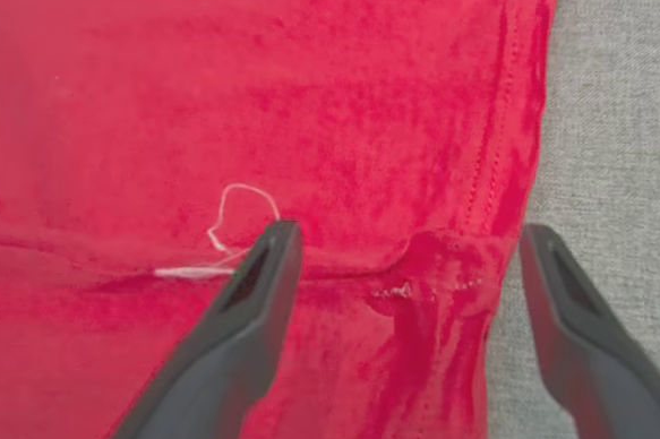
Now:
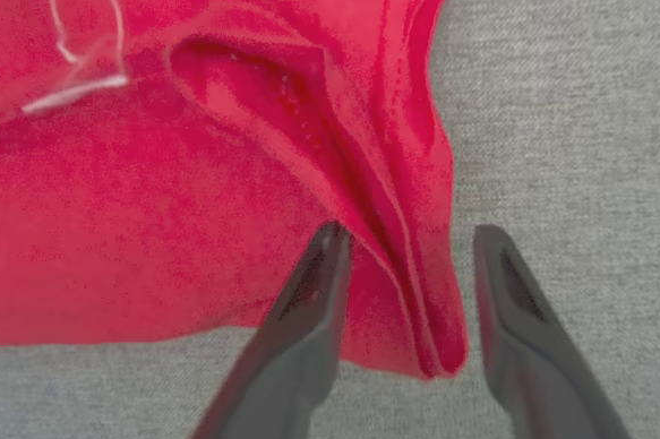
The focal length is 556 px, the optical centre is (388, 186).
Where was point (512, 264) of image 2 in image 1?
on the gripper
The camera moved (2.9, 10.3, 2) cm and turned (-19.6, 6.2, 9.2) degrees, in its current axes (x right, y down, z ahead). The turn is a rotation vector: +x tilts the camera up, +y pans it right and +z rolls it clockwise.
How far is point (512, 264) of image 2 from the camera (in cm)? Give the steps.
Match in image 1: it moves with the camera, so can't triangulate
Depth by eye ≈ 9.7 cm
